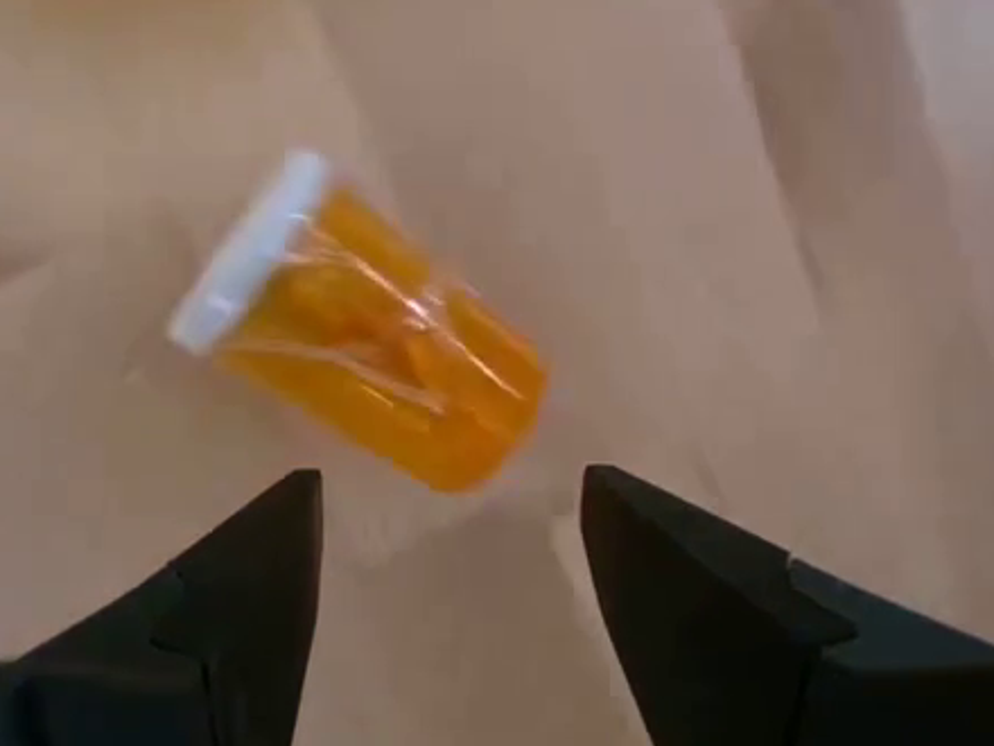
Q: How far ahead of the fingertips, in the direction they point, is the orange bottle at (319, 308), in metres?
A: 0.033 m
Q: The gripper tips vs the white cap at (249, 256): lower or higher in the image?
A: lower
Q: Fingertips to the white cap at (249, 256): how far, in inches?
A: 2.2 in
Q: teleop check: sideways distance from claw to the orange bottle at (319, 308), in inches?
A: left 0.9 in
